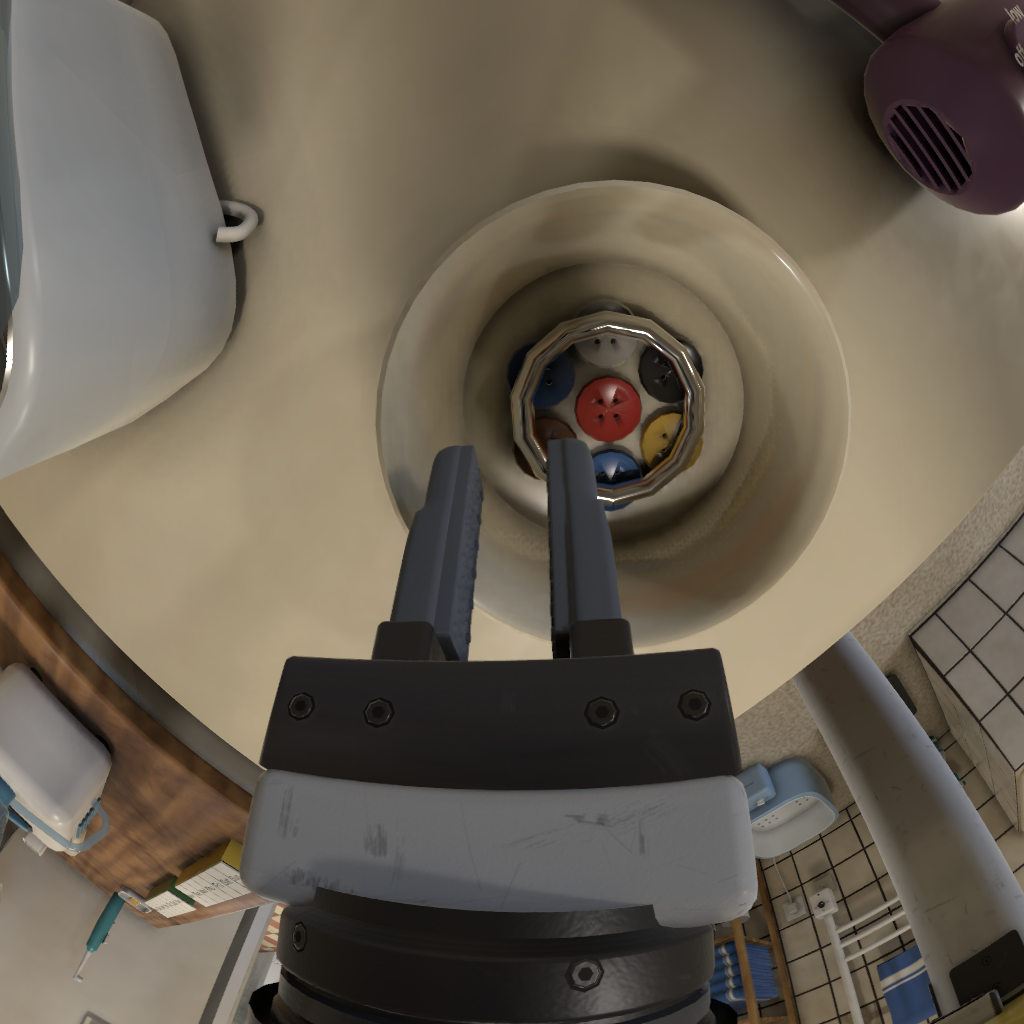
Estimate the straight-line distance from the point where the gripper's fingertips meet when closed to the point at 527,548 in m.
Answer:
0.056

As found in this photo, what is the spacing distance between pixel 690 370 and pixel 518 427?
0.062m

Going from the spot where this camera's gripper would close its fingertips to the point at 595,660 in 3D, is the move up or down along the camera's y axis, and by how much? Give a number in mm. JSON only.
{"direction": "down", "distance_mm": 33}

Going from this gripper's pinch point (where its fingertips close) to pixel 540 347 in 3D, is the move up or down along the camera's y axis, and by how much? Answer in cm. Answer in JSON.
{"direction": "up", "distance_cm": 4.2}

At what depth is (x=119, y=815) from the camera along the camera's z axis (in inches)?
13.05

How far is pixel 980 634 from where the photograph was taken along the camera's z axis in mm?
885

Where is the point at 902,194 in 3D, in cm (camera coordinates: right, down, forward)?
(16.4, -13.3, 13.2)

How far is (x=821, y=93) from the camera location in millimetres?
121

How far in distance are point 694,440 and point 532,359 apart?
2.47 inches

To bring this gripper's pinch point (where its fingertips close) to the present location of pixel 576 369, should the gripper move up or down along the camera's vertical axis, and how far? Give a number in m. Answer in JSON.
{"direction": "up", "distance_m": 0.039}

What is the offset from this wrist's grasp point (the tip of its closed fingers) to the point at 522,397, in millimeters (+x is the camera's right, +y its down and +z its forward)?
(3, -26, 34)

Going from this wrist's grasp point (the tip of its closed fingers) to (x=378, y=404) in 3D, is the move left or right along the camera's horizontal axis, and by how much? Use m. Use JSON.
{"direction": "left", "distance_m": 0.036}

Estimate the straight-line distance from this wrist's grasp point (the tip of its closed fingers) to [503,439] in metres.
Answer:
0.055

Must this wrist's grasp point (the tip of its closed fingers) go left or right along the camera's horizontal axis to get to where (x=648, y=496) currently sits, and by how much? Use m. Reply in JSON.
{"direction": "right", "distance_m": 0.049}

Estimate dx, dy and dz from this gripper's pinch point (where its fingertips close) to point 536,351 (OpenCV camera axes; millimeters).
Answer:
(8, -41, 28)

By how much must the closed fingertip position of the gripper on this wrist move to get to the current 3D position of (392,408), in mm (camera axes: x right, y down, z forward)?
(-33, -16, 1)

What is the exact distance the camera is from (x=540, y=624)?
0.154m

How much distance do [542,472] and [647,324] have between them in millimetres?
63

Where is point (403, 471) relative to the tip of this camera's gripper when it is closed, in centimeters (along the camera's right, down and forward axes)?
(-3.2, 0.0, 1.0)

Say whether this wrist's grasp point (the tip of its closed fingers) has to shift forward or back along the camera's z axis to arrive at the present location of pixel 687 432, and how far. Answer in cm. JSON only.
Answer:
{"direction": "forward", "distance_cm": 3.5}
